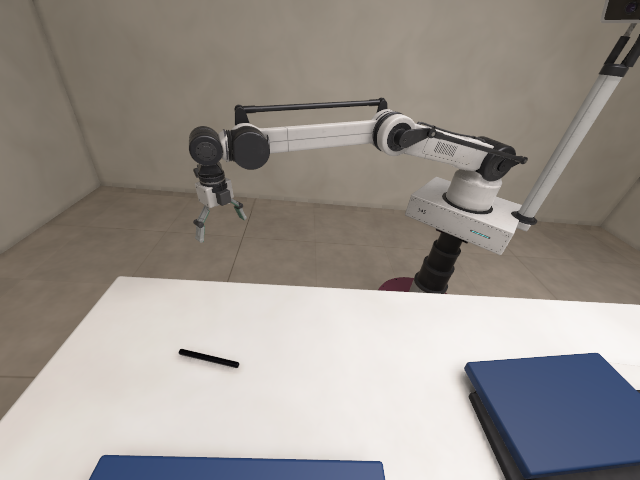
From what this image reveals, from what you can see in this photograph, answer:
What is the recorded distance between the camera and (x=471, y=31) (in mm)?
2115

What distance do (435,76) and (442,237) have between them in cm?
174.1

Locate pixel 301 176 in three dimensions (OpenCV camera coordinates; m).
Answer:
(-0.182, -0.625, 2.743)

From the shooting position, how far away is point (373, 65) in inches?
87.50

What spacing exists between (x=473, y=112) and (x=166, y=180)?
2.92 m

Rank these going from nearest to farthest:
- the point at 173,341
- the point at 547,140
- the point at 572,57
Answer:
the point at 173,341, the point at 572,57, the point at 547,140

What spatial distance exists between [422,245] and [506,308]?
1603 mm

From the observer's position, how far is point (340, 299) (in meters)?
0.87

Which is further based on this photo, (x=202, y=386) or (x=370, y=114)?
(x=370, y=114)

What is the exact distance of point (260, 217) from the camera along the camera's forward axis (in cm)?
256.9

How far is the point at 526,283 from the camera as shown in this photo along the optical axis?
219.4 cm

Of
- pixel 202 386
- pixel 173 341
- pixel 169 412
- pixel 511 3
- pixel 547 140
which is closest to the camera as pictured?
pixel 169 412

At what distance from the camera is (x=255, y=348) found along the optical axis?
27.55 inches

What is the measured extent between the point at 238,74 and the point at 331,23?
806mm

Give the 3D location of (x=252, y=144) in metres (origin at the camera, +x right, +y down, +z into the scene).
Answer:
(-0.159, -0.225, 0.656)

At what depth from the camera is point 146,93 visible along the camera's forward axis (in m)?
2.29

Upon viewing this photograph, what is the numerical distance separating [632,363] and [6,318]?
103.75 inches

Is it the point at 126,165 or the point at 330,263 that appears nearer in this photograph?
the point at 330,263

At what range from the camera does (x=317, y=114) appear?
7.938 ft

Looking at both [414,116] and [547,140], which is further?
[547,140]

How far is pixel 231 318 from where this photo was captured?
30.14 inches

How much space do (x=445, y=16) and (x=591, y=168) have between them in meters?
2.15

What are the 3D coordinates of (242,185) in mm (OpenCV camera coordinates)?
(-773, -544, 2778)
